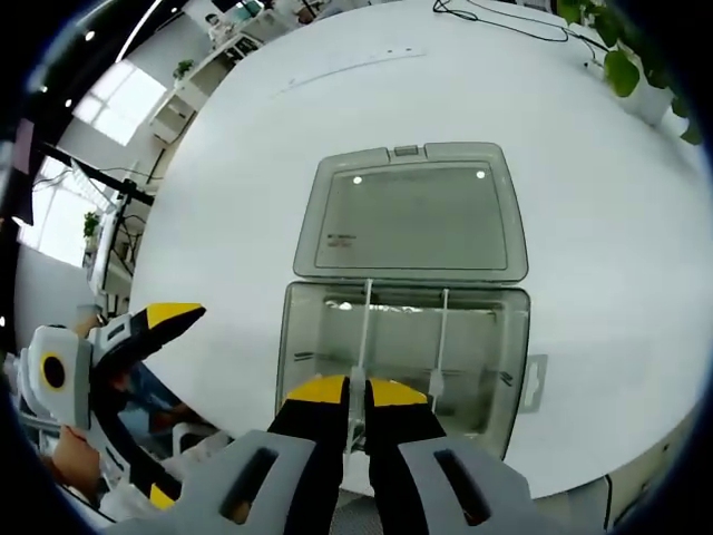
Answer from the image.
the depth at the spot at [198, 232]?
The camera is 31.0 cm from the spot at [198, 232].

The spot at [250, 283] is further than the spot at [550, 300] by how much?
10.5 cm.

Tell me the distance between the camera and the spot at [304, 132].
It's 27.2 cm away.

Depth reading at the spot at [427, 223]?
It's roughly 16.3 cm from the lens.

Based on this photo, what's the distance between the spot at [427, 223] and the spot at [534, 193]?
About 11.0 cm apart.

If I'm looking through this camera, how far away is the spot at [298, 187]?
It's roughly 24.7 cm from the lens.

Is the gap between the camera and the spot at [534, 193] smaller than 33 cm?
yes

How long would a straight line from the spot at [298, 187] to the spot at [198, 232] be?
~19.8 cm

